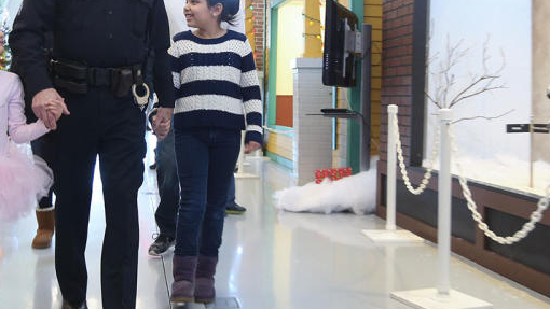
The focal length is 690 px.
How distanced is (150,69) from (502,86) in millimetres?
3548

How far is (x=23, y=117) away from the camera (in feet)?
9.00

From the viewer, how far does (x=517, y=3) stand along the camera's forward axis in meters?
5.56

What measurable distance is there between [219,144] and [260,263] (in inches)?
54.6

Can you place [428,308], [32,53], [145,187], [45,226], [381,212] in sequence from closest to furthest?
[32,53] → [428,308] → [45,226] → [381,212] → [145,187]

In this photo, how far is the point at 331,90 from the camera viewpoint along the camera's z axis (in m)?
8.01

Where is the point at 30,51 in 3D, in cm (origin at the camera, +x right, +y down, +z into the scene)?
(-95, -40, 256)

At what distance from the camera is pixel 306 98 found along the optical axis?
25.9ft

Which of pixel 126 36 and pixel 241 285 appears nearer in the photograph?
pixel 126 36

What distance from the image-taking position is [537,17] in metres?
5.50

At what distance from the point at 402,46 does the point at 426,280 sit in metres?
2.37

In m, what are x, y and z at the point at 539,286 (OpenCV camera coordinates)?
(1.42, 0.70, 4.06)

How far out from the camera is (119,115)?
2.75m

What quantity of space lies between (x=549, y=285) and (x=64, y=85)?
2807mm

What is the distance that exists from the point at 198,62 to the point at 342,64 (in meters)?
3.34

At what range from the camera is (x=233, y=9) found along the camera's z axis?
11.7 ft

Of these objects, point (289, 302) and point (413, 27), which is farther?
point (413, 27)

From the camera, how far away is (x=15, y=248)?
4.75m

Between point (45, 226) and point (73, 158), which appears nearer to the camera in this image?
point (73, 158)

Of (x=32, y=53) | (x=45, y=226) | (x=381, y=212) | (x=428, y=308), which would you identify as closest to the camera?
(x=32, y=53)

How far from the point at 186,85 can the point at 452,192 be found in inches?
98.3

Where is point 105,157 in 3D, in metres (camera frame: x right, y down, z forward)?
(-0.70, 0.01, 2.77)

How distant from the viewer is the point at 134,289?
9.32 ft
